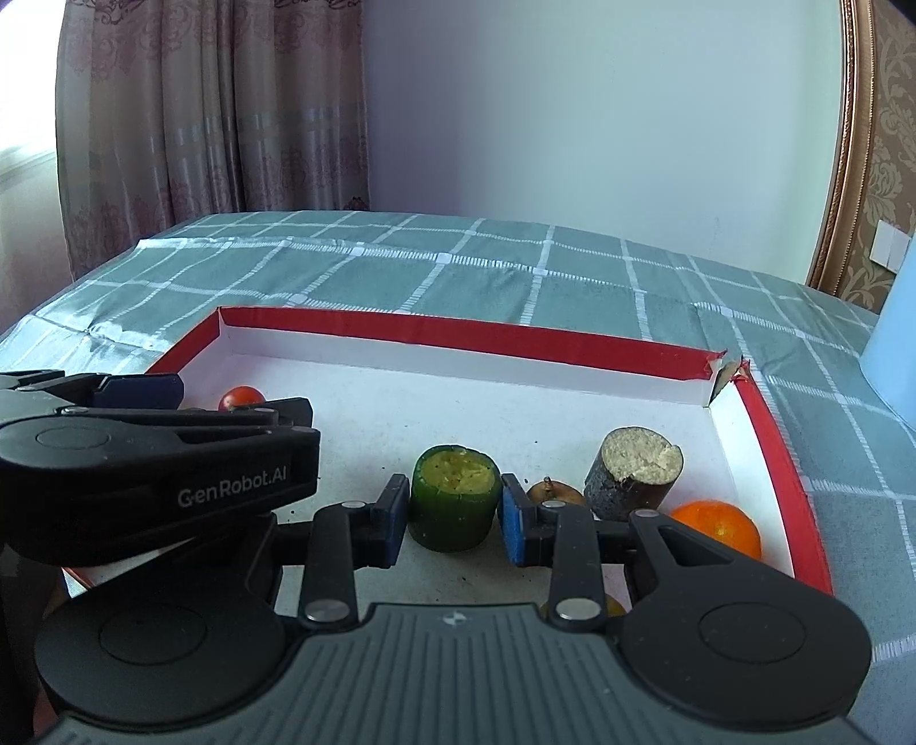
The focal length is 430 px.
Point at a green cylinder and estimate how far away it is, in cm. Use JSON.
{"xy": [456, 487], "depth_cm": 12.6}
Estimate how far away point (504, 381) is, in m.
0.234
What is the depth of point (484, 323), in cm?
22.5
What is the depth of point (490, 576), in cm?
14.6
